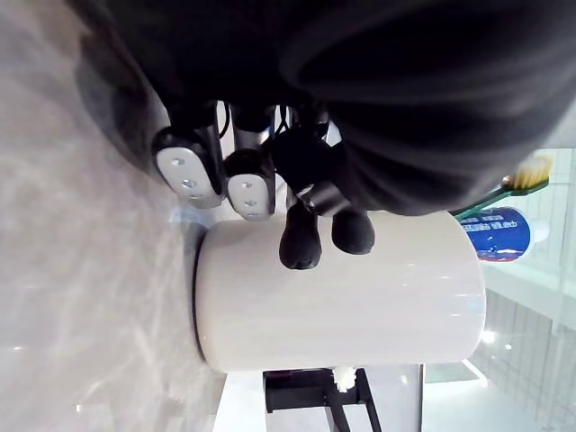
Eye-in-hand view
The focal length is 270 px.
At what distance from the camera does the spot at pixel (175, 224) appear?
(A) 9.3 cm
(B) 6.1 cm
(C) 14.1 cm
(C) 14.1 cm
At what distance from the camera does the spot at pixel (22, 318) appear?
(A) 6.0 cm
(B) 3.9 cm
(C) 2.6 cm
(A) 6.0 cm
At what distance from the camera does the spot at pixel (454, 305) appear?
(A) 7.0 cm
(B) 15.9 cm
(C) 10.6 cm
(B) 15.9 cm
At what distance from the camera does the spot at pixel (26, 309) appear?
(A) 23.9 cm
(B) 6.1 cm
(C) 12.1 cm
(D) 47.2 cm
(B) 6.1 cm
